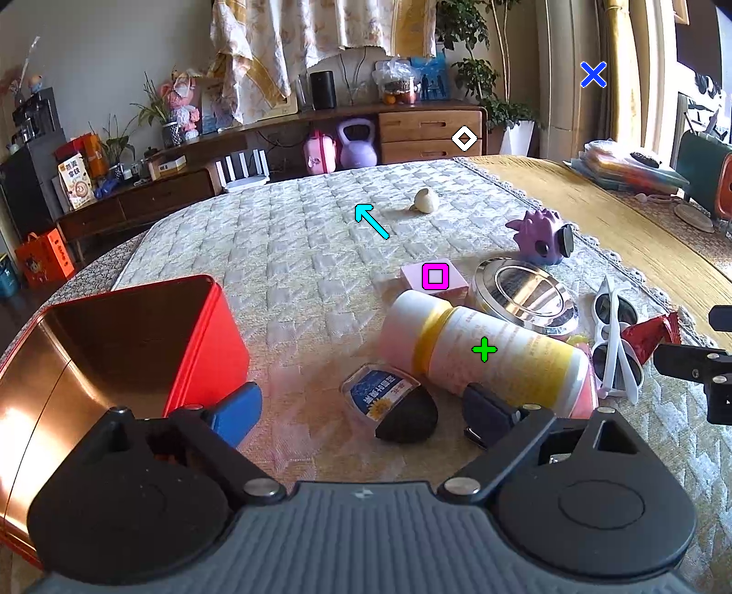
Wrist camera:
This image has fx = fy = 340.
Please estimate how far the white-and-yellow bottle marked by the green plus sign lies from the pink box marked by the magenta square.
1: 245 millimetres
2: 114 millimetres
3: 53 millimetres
2
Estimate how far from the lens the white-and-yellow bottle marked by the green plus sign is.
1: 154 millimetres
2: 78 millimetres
1
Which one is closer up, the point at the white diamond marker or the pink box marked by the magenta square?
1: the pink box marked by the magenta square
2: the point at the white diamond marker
1
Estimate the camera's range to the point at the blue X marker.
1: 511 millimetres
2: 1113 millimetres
2
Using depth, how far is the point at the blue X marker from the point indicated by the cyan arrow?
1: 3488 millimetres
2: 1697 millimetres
2
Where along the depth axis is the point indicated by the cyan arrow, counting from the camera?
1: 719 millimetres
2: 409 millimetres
2
